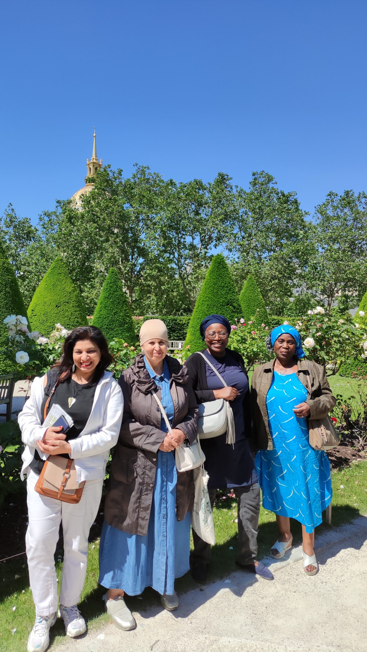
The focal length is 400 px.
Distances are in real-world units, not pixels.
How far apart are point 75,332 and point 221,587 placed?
6.53ft

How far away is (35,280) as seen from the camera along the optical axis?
83.1 ft

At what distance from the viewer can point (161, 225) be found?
23.5 meters

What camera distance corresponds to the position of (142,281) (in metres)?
25.4

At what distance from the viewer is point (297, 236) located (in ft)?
84.8

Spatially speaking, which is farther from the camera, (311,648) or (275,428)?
(275,428)

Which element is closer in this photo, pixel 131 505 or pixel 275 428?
pixel 131 505

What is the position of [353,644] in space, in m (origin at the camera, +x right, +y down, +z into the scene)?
(0.96, 1.79, 2.24)

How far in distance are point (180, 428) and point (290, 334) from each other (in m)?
1.11

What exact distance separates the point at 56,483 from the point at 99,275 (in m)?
22.2

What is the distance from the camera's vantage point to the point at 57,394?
7.29ft

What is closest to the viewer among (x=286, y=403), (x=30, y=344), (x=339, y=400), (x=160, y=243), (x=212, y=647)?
(x=212, y=647)

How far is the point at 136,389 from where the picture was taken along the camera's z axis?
237cm

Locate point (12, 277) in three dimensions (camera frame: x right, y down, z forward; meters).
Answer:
(-3.28, -0.93, 7.62)

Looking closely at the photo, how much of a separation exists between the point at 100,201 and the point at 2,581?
944 inches

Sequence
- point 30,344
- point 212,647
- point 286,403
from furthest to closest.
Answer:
1. point 30,344
2. point 286,403
3. point 212,647

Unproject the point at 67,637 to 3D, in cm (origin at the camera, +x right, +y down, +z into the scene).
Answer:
(-64, 172, 220)

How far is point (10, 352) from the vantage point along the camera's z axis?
346 cm

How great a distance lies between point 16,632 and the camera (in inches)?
88.0

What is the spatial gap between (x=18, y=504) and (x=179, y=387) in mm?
2268

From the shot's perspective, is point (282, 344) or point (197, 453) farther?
point (282, 344)

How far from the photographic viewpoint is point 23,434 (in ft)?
6.97

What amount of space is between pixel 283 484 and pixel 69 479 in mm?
1687
